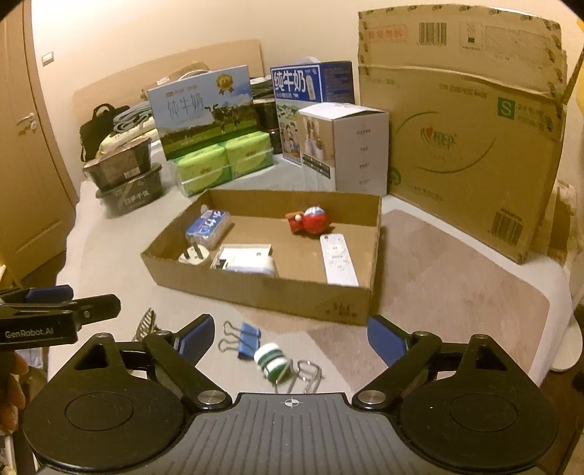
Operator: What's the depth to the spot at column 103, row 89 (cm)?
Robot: Approximately 114.1 centimetres
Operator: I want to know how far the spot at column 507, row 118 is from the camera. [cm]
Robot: Approximately 25.9 centimetres
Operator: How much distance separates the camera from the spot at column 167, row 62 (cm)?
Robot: Approximately 128.6 centimetres
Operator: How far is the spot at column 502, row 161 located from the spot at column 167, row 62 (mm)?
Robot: Approximately 1826 millimetres
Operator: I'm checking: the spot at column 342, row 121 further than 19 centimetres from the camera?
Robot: Yes
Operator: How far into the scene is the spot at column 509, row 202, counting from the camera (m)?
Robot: Approximately 0.319 metres
